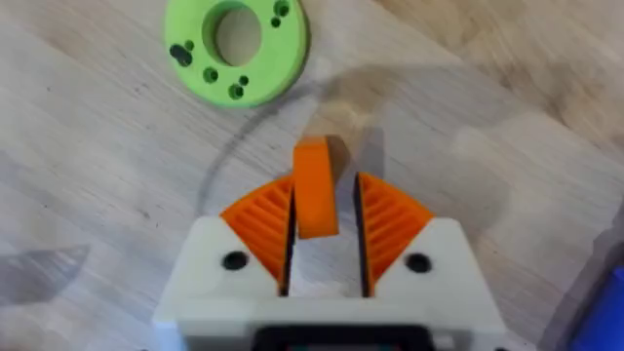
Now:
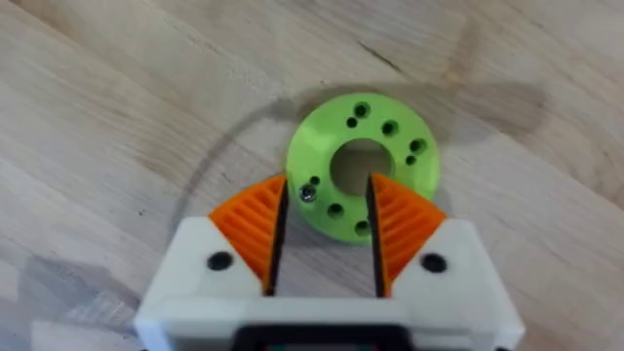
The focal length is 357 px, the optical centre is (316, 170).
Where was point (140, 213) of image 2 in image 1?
[49, 89]
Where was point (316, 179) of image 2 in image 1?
[193, 47]
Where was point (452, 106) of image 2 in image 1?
out of view
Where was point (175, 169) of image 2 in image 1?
[75, 46]
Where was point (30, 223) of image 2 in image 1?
out of view
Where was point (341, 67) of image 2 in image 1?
out of view
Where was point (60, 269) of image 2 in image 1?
out of view
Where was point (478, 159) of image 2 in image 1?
[352, 31]
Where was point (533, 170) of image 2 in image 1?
[406, 40]
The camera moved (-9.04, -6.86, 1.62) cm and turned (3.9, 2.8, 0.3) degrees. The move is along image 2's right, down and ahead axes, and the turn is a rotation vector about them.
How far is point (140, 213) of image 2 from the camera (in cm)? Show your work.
Match in image 1: (49, 89)
Lens distortion: small
Corrected for the turn = (49, 89) rotated by (-3.9, -2.8, -0.3) degrees = (24, 113)
Shift in x = 24 - 140 = -116 px
Pixels from centre = 24 - 316 = -292 px
Depth = (focal length · move right - pixels from centre · move ahead) / shift = (357 · (-9.04) - (-292) · 1.62) / (-116) = (-3227.28 - (-473.04)) / (-116) = -2754.24 / (-116) = 23.7 cm
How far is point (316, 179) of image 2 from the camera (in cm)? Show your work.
Match in image 1: (193, 47)
Lens distortion: small
Corrected for the turn = (193, 47) rotated by (-3.9, -2.8, -0.3) degrees = (175, 72)
Shift in x = 175 - 316 = -141 px
Pixels from centre = 175 - 316 = -141 px
Depth = (focal length · move right - pixels from centre · move ahead) / shift = (357 · (-9.04) - (-141) · 1.62) / (-141) = (-3227.28 - (-228.42)) / (-141) = -2998.86 / (-141) = 21.3 cm
